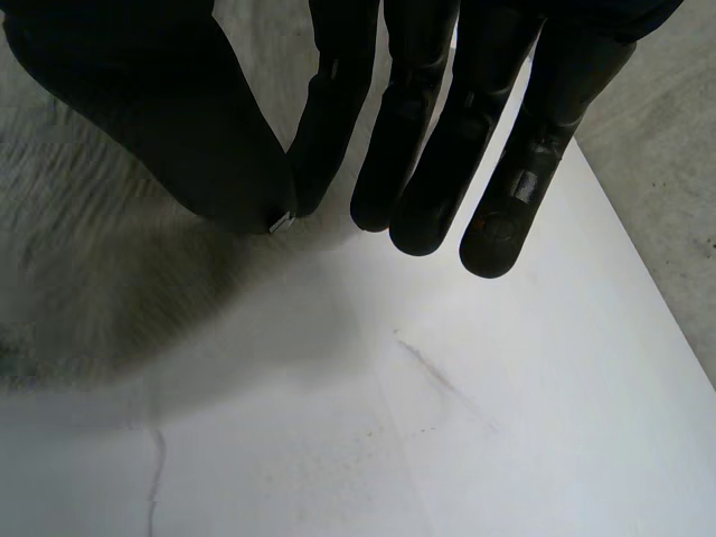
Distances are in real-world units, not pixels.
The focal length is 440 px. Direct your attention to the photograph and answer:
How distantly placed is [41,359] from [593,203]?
59.3cm

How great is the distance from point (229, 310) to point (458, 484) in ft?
0.444

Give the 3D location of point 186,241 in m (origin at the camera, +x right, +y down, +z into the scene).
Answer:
(-0.067, -0.010, 0.176)

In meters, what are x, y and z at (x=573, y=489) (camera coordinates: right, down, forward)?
(0.132, 0.135, 0.262)

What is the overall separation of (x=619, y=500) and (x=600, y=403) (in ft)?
0.221

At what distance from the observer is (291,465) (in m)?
0.163

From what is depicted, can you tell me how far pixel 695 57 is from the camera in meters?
0.542

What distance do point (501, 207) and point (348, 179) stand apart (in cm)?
15.2

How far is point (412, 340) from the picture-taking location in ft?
0.760

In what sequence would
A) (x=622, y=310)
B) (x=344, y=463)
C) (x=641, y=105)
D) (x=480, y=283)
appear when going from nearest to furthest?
1. (x=344, y=463)
2. (x=480, y=283)
3. (x=622, y=310)
4. (x=641, y=105)

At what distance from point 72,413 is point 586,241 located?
1.593ft

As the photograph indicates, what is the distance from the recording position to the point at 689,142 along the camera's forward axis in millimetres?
549

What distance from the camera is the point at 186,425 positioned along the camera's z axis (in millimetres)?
147

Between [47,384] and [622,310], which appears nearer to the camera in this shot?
[47,384]

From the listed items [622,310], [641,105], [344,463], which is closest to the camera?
[344,463]

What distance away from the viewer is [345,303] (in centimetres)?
21.5

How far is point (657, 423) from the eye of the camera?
384 mm

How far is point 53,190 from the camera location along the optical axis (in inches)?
6.14

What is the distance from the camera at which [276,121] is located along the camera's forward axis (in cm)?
24.2

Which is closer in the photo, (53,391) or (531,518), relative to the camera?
(53,391)

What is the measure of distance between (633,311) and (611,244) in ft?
0.305

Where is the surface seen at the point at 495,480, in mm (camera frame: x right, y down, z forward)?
(72, 111, 224)

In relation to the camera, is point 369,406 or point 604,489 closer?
point 369,406
